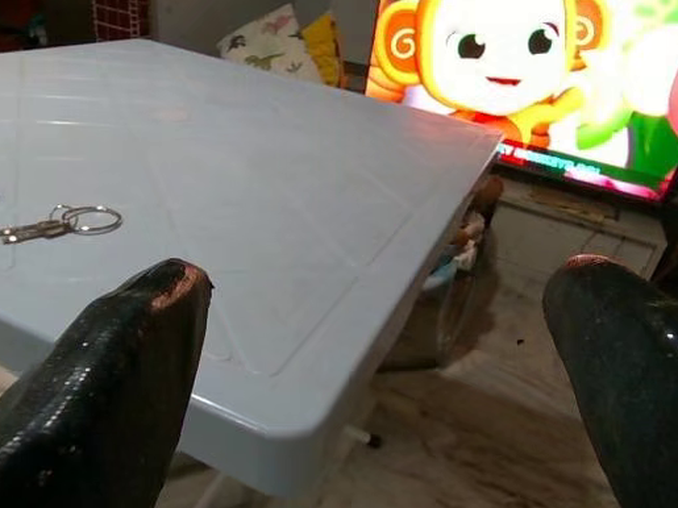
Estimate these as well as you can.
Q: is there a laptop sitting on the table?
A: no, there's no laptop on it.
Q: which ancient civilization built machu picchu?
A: the inca
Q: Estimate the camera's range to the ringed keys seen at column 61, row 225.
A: 40.6 centimeters
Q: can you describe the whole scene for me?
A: two dark gripper fingers with worn tips frame a pale grey-blue plastic table, which has a small metal ring with something attached lying on its left side. behind the table, a screen shows a colourful cartoon monkey, and there's a patterned cushion and something yellow nearby. the floor on the right is brownish with a marbled look.
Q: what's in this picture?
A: a view past two black gripper fingers of a pale plastic table in a room, with a metal ring on it and a bright cartoon on a screen behind.
